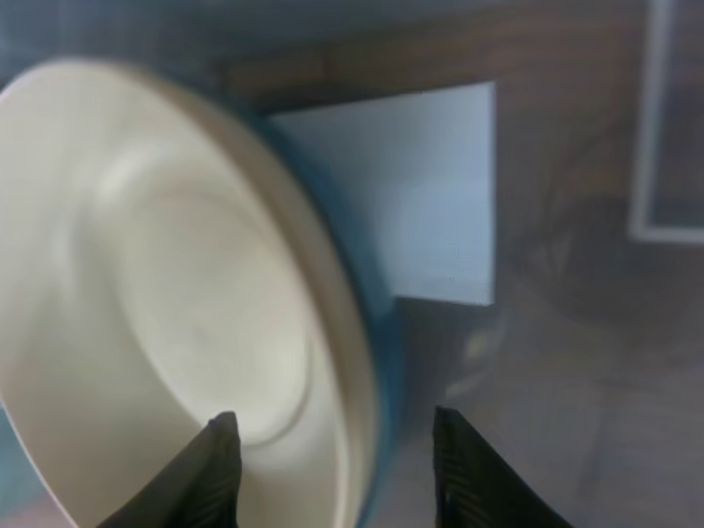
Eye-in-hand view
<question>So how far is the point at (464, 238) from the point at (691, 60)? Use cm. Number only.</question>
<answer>7.6</answer>
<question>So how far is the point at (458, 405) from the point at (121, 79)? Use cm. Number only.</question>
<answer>15.7</answer>
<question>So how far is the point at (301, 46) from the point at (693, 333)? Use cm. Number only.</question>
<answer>16.0</answer>
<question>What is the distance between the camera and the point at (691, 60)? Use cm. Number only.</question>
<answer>12.6</answer>
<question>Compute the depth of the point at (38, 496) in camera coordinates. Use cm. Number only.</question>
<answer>33.9</answer>
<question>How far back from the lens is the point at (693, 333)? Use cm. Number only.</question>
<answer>13.9</answer>
